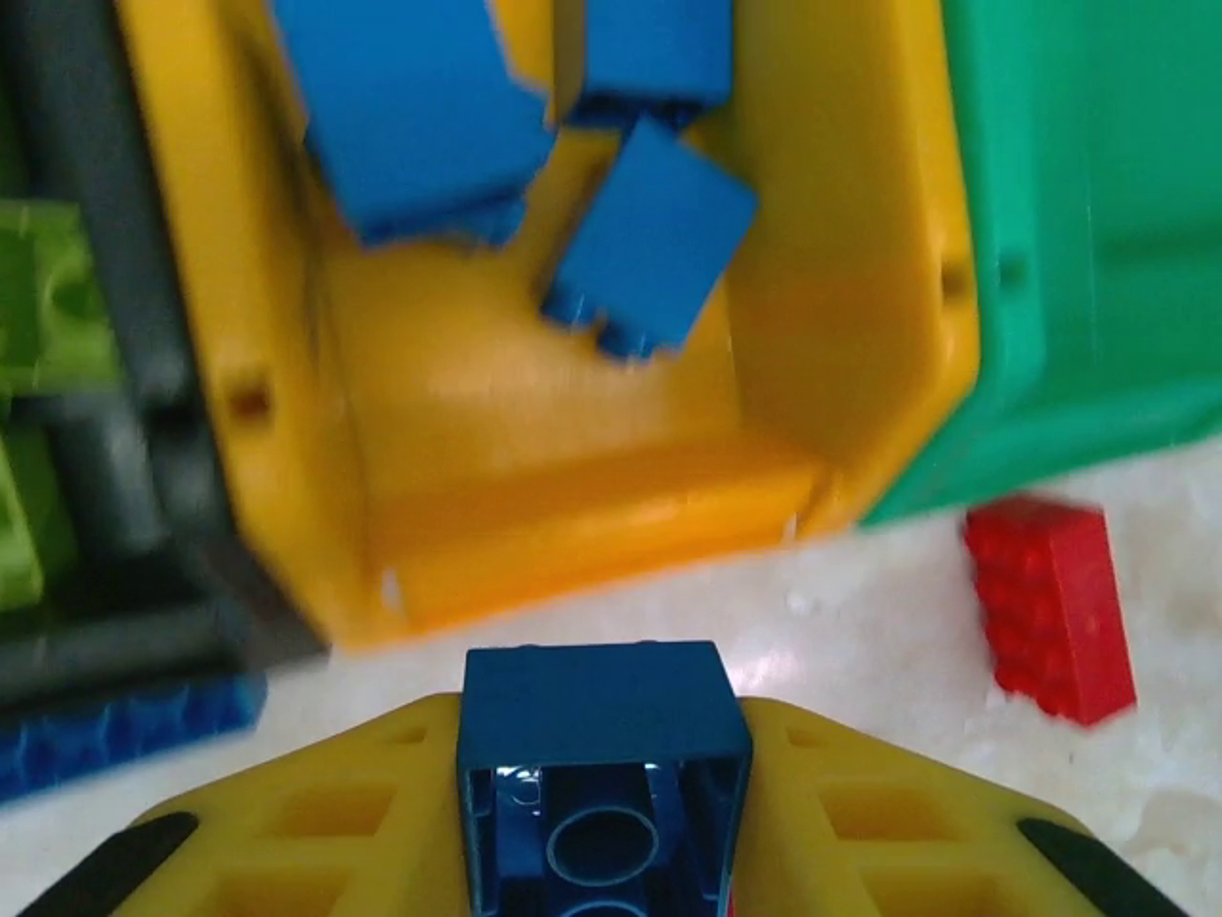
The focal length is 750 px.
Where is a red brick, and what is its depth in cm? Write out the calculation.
Pixel: (1053, 608)
Edge pixels: (983, 627), (1117, 597)
Apparent size = √((1117 − 983)² + (627 − 597)²) = 137 px
True size ≈ 3.8 cm
Depth = focal length × true size / apparent size = 750 × 3.8 / 137 = 20.8 cm
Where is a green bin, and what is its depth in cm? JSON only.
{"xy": [1070, 230], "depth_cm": 22.2}
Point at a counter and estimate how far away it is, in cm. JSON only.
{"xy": [862, 633], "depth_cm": 22.6}
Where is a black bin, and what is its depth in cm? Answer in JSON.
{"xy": [115, 478], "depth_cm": 16.7}
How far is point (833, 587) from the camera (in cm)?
22.1
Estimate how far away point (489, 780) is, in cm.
8.1
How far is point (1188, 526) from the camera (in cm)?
25.3
